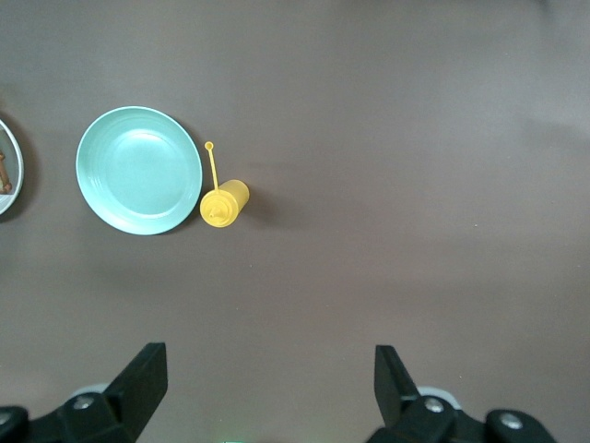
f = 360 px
mint-green plate position in the image: (138, 171)
spatial distance point (62, 241) to point (206, 186): 27 cm
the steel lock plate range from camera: Not in view
distant one of point (279, 182), the yellow squeeze bottle: Point (279, 182)
closer to viewer point (92, 405) vs point (445, 131): Point (92, 405)
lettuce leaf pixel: Not in this picture
